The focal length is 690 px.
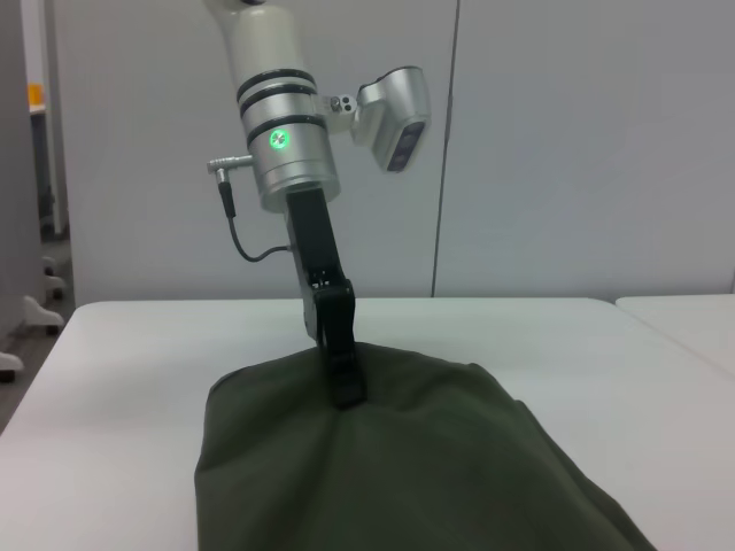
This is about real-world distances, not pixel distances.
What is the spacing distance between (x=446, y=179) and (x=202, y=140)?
0.27m

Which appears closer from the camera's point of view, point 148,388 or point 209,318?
point 148,388

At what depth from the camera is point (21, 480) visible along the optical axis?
0.41 metres

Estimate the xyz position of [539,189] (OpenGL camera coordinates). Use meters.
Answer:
(0.190, 0.101, -0.802)

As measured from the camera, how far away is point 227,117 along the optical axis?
0.71 metres

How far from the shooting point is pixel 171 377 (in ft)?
1.82

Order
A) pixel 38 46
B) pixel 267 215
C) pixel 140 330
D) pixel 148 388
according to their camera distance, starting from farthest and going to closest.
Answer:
pixel 38 46, pixel 267 215, pixel 140 330, pixel 148 388

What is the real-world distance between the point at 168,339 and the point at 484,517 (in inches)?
14.66

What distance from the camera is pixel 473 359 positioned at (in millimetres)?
623

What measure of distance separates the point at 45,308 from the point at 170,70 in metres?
2.25

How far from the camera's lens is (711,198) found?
0.84 metres

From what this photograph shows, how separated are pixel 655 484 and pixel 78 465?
1.171 ft

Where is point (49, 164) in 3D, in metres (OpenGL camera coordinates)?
(-1.637, 0.570, -3.548)

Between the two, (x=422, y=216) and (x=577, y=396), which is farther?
(x=422, y=216)

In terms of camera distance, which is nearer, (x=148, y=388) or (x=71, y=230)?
(x=148, y=388)

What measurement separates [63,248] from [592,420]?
3305 mm

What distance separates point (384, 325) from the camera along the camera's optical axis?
699 millimetres

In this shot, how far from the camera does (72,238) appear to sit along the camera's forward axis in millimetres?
730

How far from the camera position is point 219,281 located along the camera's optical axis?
0.77 meters

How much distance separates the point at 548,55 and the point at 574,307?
0.914 feet

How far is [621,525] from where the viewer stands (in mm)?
367

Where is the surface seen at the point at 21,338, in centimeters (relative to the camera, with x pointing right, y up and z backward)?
(-123.6, -21.3, -246.3)

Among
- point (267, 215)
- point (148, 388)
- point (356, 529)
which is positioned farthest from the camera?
point (267, 215)
